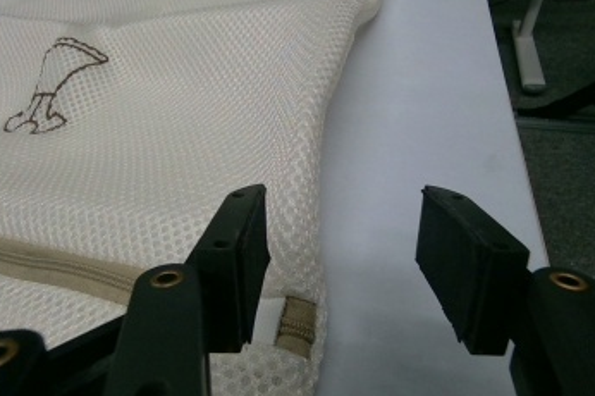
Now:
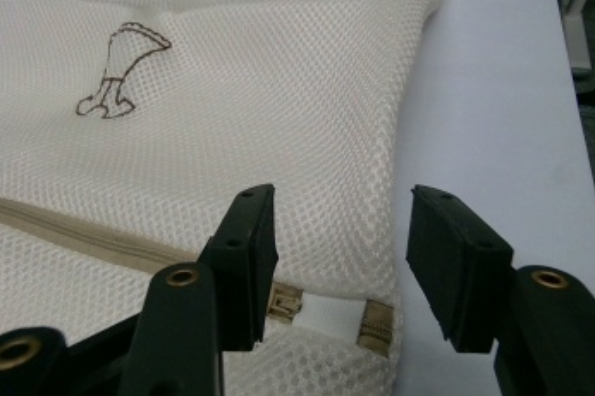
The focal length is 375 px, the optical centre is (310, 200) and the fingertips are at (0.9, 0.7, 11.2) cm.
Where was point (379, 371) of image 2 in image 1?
[296, 372]
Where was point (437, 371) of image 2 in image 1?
[368, 370]
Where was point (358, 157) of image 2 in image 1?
[282, 153]
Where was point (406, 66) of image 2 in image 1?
[332, 61]
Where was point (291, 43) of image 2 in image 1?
[226, 51]
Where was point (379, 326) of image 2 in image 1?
[299, 324]
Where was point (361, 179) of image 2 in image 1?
[283, 173]
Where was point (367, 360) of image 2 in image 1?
[283, 362]
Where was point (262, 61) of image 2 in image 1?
[198, 70]
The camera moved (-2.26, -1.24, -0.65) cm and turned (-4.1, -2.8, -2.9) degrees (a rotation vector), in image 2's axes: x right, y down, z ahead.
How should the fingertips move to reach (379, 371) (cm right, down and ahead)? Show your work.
Same point in image 1: (296, 372)
Lens distortion: small
With the camera's turn undone = (296, 372) rotated by (4.1, 2.8, 2.9) degrees = (307, 340)
Shift in x = 307 − 379 = -72 px
Pixels from centre = 307 − 310 = -3 px
Depth = (focal length × move right − pixels from centre × move ahead) / shift = (375 × (-2.26) − (-3) × (-0.65)) / (-72) = (-847.5 − 1.95) / (-72) = -849.45 / (-72) = 11.8 cm
Right of the camera = (x − centre x) × depth / focal length = (379 − 310) × 11.8 / 375 = 2.2 cm
Down from the camera = (y − centre y) × depth / focal length = (371 − 200) × 11.8 / 375 = 5.4 cm
Offset = (right, down, depth) − fingertips = (2.2, 5.4, 11.8) − (0.9, 0.7, 11.2) = (1.3, 4.7, 0.6) cm
Between the fingers? no
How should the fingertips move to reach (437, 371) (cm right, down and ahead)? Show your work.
Same point in image 1: (368, 370)
Lens distortion: small
With the camera's turn undone = (368, 370) rotated by (4.1, 2.8, 2.9) degrees = (377, 343)
Shift in x = 377 − 437 = -60 px
Pixels from centre = 377 − 310 = 67 px
Depth = (focal length × move right − pixels from centre × move ahead) / shift = (375 × (-2.26) − 67 × (-0.65)) / (-60) = (-847.5 − (-43.55)) / (-60) = -803.95 / (-60) = 13.4 cm
Right of the camera = (x − centre x) × depth / focal length = (437 − 310) × 13.4 / 375 = 4.5 cm
Down from the camera = (y − centre y) × depth / focal length = (371 − 200) × 13.4 / 375 = 6.1 cm
Offset = (right, down, depth) − fingertips = (4.5, 6.1, 13.4) − (0.9, 0.7, 11.2) = (3.6, 5.4, 2.2) cm
Between the fingers? no
